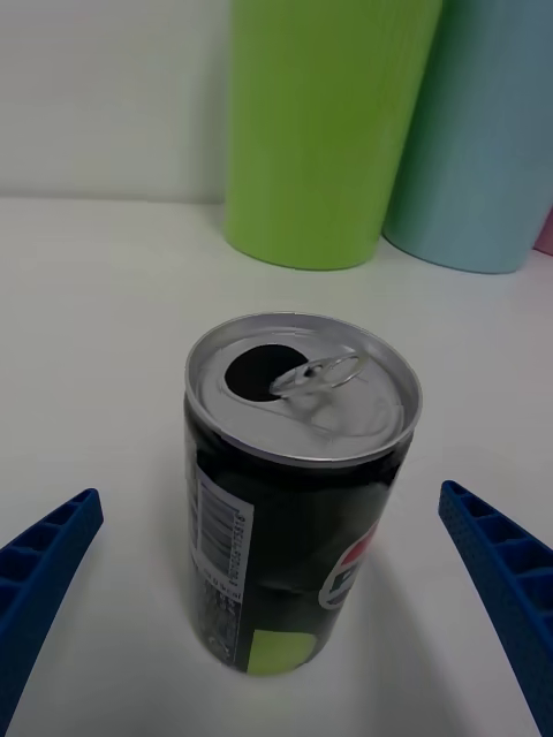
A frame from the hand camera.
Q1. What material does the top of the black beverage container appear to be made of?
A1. It appears to be made of metal.

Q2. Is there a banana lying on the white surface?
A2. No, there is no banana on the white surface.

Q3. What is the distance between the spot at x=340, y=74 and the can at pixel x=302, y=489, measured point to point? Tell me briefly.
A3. That's roughly 31.2cm.

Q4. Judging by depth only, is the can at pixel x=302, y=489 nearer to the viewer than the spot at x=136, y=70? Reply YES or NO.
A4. YES.

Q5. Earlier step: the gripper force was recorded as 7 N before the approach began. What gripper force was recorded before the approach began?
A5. 7 N

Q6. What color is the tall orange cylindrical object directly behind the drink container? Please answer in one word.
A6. Green

